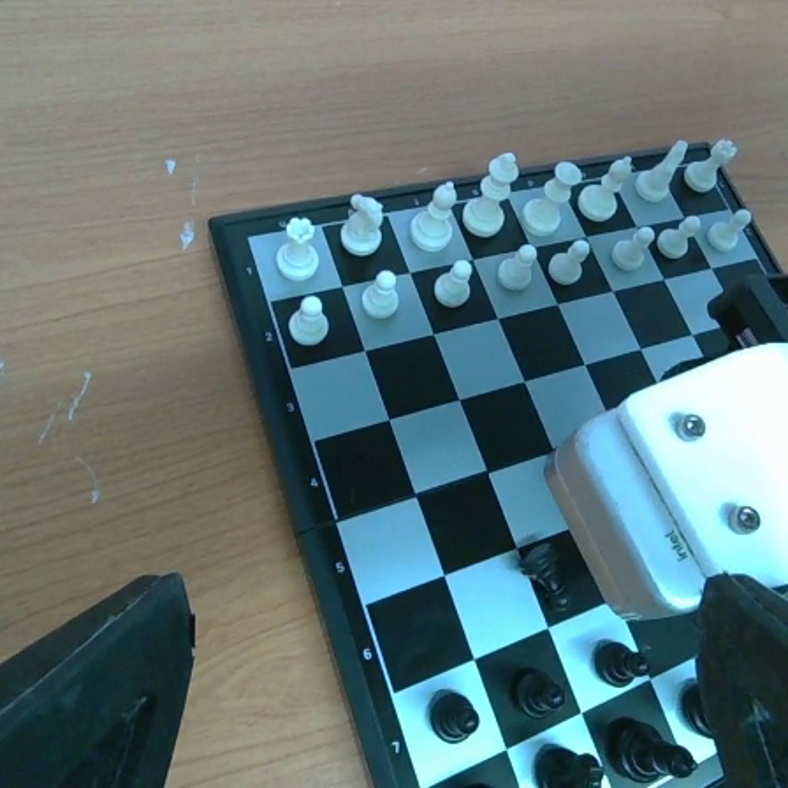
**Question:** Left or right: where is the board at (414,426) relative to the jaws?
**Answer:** left

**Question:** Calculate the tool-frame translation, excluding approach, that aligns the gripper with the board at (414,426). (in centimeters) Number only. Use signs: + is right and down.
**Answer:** [-1.2, 6.8]

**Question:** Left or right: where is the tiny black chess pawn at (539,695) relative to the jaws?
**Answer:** right

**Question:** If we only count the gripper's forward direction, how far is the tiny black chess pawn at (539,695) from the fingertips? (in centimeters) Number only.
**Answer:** 9.8

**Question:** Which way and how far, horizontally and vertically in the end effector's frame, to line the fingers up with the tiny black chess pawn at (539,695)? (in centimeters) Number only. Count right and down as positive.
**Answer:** [3.3, 13.4]

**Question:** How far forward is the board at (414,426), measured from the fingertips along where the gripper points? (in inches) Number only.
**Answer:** 6.8

